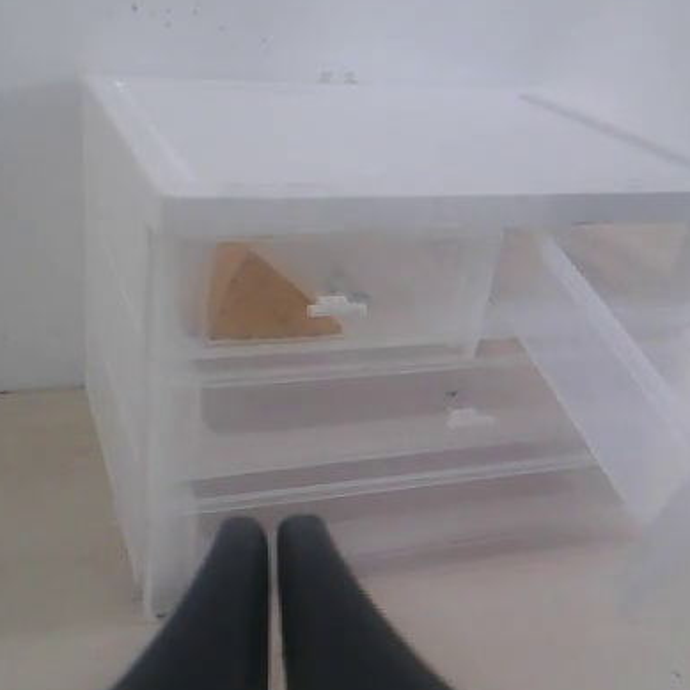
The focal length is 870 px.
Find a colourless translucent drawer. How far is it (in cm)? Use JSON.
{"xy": [240, 297], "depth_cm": 41.5}
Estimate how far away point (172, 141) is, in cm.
44.9
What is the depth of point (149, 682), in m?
0.08
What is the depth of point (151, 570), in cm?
46.6
